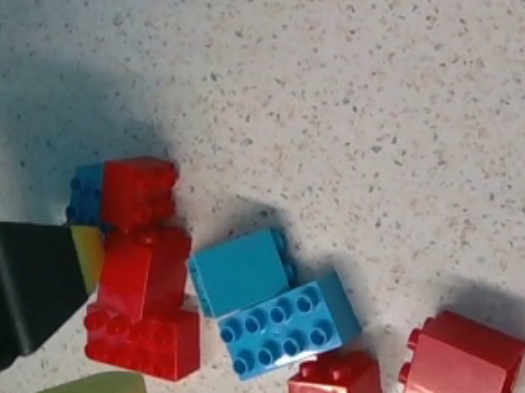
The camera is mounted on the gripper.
If you cut out the red lego at pixel <459, 377> and the blue brick at pixel <311, 319> and pasted them in a row keeping their left-to-right order, which would be leftmost, the red lego at pixel <459, 377> or the blue brick at pixel <311, 319>? -> The blue brick
To push the red lego at pixel <459, 377> closer to the blue brick at pixel <311, 319>, which way in the camera image should the gripper shove it, right or left? -> Left
